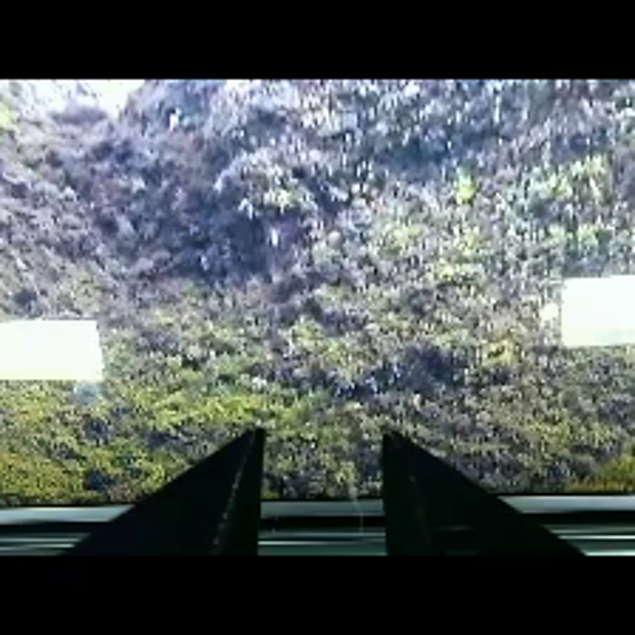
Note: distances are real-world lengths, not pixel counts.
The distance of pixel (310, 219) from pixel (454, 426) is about 15.6 centimeters.
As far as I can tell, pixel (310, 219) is 38.0 centimeters from the camera.
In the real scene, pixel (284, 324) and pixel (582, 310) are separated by 17.0 centimeters, point to point.
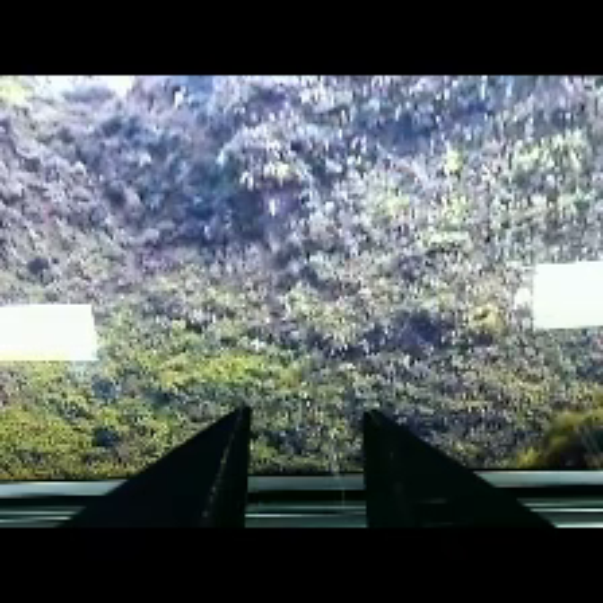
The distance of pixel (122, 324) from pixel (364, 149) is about 19.1 centimeters.
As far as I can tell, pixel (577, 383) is 40.3 centimeters from the camera.
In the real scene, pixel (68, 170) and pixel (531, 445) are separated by 34.2 centimeters, point to point.
